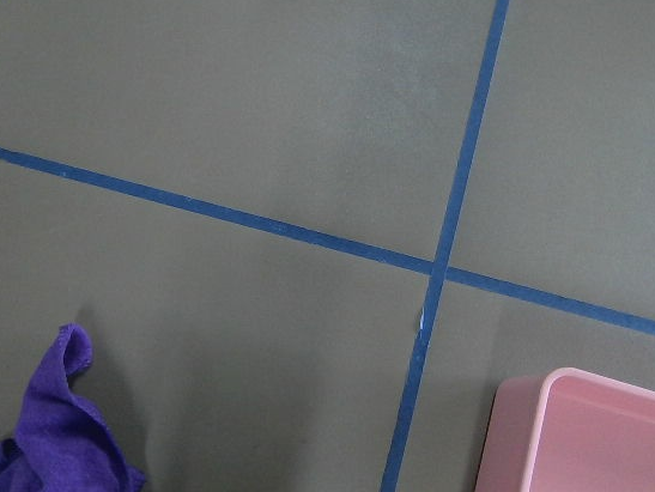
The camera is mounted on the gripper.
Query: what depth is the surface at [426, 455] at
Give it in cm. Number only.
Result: 37.3
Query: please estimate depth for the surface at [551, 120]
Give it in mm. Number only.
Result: 416
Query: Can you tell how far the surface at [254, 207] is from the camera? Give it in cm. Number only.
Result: 40.2
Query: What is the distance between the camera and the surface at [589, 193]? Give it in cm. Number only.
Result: 40.7
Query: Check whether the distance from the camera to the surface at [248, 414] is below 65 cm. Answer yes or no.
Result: yes
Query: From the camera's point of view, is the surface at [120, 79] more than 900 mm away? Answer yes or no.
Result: no
